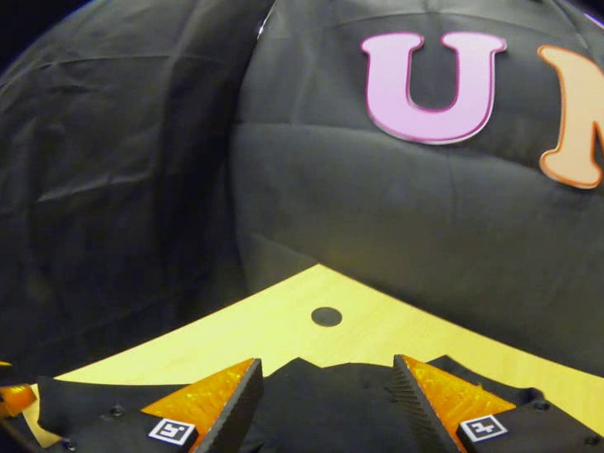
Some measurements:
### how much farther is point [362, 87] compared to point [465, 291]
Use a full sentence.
The distance from the camera to point [362, 87] minus the distance to point [465, 291] comes out to 8.4cm.

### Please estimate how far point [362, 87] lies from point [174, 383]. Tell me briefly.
Point [362, 87] and point [174, 383] sit about 68.7cm from each other.

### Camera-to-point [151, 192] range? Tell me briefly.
Point [151, 192] lies at roughly 65.0cm from the camera.

